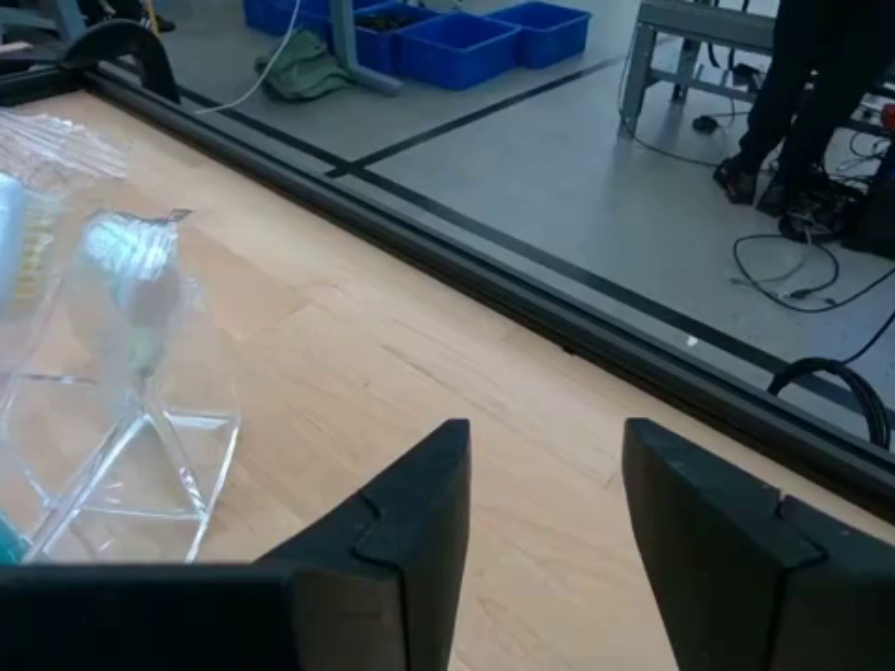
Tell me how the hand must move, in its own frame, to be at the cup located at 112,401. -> left: 19.1 cm, down: 7.4 cm and forward: 16.3 cm
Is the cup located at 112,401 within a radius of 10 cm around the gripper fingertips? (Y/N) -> N
